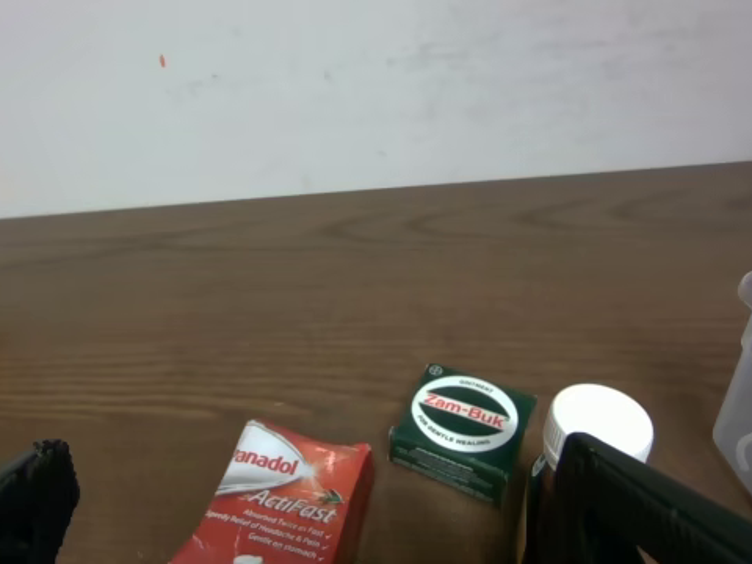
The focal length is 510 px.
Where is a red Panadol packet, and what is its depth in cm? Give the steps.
Location: (287, 508)
Edge pixels: (216, 492), (360, 523)
Size in pixels = √((360 - 216)² + (523 - 492)²) = 147 px
Physical size ≈ 7.0 cm
Distance from the camera = focal length · physical size / size in pixels = 510 · 7.0 / 147 = 24.3 cm
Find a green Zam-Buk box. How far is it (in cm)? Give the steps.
Location: (458, 433)
Edge pixels: (408, 410), (518, 452)
Size in pixels = √((518 - 408)² + (452 - 410)²) = 118 px
Physical size ≈ 5.9 cm
Distance from the camera = focal length · physical size / size in pixels = 510 · 5.9 / 118 = 25.5 cm
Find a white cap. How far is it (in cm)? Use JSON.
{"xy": [592, 409], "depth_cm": 16.7}
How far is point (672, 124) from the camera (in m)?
0.545
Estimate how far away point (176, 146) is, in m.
0.611
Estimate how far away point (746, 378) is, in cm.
23.1
